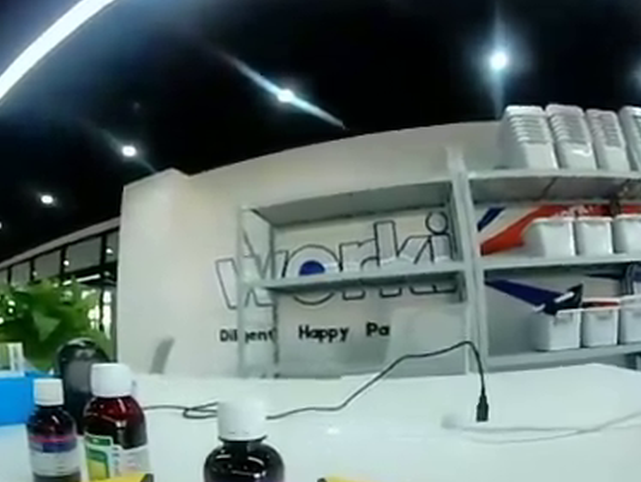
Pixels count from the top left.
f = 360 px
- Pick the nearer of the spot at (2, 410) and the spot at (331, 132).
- the spot at (2, 410)
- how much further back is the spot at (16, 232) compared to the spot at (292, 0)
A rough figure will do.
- 227 centimetres
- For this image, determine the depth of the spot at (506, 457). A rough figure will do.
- 28 centimetres
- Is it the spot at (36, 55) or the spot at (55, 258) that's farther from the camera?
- the spot at (55, 258)
